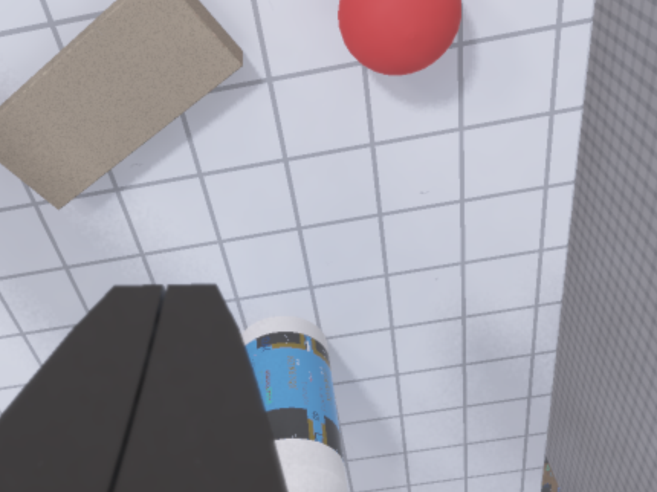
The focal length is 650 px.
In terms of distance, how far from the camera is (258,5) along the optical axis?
0.320 metres

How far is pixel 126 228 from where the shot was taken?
0.396 m

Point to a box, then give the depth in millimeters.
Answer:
(110,87), 315 millimeters

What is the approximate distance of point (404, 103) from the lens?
364 mm

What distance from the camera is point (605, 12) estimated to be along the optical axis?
871 millimetres

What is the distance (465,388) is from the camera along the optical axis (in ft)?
1.725

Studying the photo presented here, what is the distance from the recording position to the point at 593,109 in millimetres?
962

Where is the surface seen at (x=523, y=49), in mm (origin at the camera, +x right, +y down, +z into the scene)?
(103, -105, 352)

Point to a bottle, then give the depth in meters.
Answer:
(301, 424), 0.388 meters

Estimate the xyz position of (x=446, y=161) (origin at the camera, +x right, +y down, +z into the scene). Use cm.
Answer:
(7.0, -5.1, 39.1)

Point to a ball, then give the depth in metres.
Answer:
(399, 11), 0.276 metres

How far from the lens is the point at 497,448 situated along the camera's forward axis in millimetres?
580

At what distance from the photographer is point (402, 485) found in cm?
60.3
